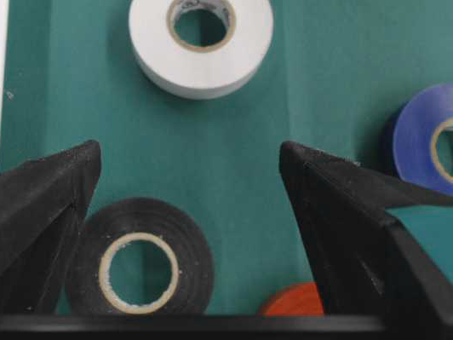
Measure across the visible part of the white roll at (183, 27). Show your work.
Physical size ≈ 7.4 cm
Edge pixels: (129, 27), (272, 27)
Apparent size = 272 - 129 = 143 px
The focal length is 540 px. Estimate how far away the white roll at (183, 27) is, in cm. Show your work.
Depth = focal length * physical size / apparent size = 540 * 7.4 / 143 = 27.9 cm
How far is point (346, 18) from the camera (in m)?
0.308
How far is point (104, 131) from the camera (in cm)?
28.6
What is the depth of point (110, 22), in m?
0.302
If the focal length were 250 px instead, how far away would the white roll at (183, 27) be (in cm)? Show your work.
Depth = focal length * physical size / apparent size = 250 * 7.4 / 143 = 12.9 cm
